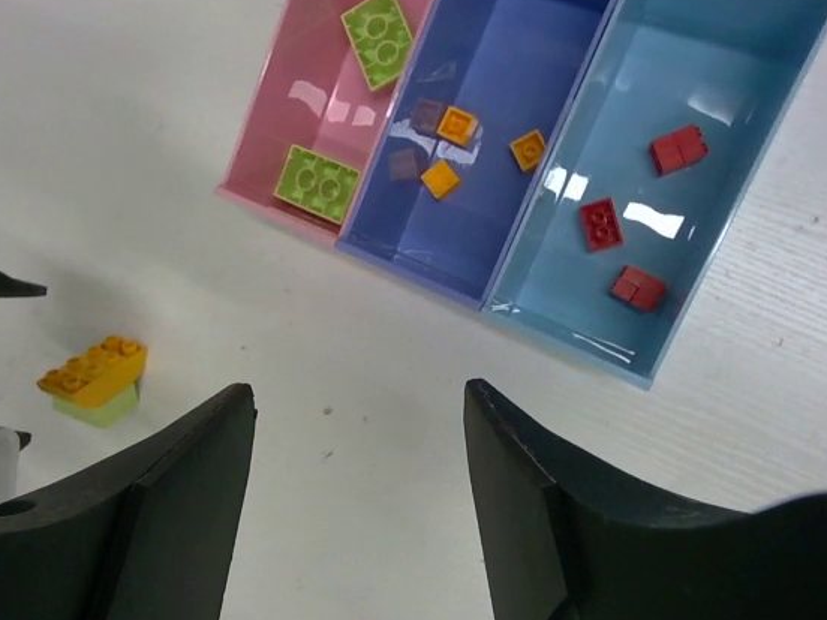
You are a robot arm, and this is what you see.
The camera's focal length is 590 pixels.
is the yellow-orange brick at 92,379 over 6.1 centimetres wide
no
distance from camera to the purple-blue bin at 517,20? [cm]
approximately 31.3 centimetres
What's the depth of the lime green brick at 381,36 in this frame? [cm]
approximately 31.7 centimetres
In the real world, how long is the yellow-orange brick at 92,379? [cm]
approximately 6.2 centimetres
